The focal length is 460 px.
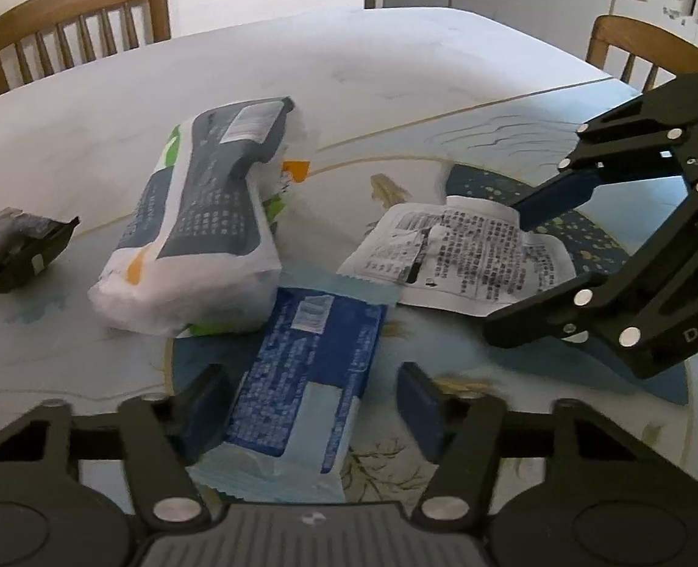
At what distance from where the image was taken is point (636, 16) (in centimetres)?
140.9

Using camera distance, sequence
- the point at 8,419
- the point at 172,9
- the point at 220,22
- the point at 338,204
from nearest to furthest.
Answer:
1. the point at 8,419
2. the point at 338,204
3. the point at 172,9
4. the point at 220,22

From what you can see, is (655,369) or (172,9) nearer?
(655,369)

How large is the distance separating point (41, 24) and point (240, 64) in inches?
27.45

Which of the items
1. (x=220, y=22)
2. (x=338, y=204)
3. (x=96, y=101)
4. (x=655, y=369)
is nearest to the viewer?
(x=655, y=369)

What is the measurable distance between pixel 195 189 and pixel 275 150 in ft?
0.12

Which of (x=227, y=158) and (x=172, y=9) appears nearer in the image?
(x=227, y=158)

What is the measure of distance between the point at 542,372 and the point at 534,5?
7.519 feet

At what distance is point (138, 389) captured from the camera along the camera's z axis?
0.16m

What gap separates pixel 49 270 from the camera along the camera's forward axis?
0.649 ft

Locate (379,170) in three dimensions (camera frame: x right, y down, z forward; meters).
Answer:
(0.019, -0.067, 0.267)

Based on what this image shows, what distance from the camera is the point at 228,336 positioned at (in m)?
0.18

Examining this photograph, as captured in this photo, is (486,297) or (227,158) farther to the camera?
(486,297)

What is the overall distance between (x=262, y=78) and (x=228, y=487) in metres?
0.33

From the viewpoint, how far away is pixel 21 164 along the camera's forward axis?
0.26m

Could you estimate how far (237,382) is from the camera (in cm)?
16.4

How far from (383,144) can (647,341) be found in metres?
0.21

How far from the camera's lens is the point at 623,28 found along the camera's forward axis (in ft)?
2.23

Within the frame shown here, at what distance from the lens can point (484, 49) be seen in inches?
17.59

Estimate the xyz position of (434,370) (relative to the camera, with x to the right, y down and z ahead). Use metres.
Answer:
(0.034, 0.034, 0.176)

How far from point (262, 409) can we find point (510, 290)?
11.6 cm

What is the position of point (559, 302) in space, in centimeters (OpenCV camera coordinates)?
(7.7, 0.7, 15.5)

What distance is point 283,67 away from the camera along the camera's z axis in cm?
37.1
